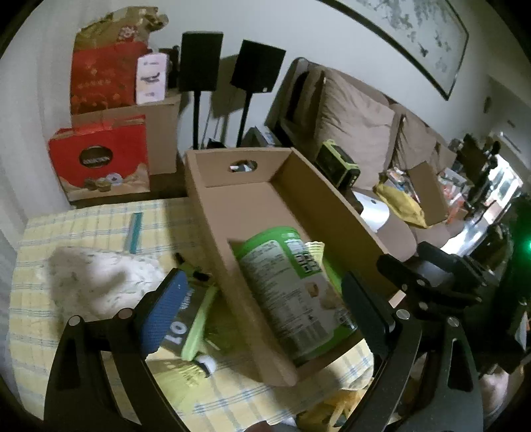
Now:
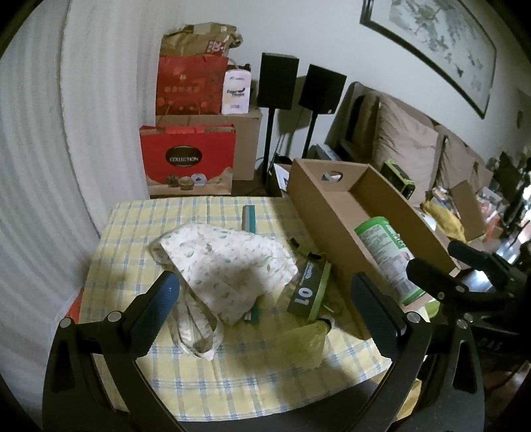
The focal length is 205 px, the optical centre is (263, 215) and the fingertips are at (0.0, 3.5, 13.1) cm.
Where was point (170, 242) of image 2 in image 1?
[43, 270]
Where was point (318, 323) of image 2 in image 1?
[189, 367]
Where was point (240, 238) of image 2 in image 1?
[105, 262]
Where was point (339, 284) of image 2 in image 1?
[230, 312]
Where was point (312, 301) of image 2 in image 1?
[184, 339]
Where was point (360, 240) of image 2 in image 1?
[237, 266]
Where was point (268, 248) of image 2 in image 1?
[136, 272]
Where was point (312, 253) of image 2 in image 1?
[198, 272]
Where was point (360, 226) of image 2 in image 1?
[244, 242]
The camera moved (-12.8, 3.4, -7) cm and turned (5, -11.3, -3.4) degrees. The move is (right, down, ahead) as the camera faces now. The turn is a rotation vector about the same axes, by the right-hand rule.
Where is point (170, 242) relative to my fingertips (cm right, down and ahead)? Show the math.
In image 1: (43, 270)
Lens distortion: too large to triangulate
Estimated depth ≈ 25.2 cm
Right of the camera ≈ -12.3 cm
Down from the camera ≈ 3.6 cm
Offset = (right, down, depth) - fingertips = (-12.3, 3.6, 25.2) - (0.0, 3.5, 13.1) = (-12.3, 0.1, 12.1) cm
Between the fingers? no
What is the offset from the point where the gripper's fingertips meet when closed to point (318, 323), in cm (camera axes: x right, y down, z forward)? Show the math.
In image 1: (189, 367)
Lens distortion: too large to triangulate
Estimated depth ≈ 23.7 cm
Right of the camera ≈ 7.2 cm
Down from the camera ≈ 14.2 cm
Offset = (right, down, depth) - fingertips = (7.2, 14.2, 23.7) - (0.0, 3.5, 13.1) = (7.2, 10.7, 10.6) cm
Between the fingers? no
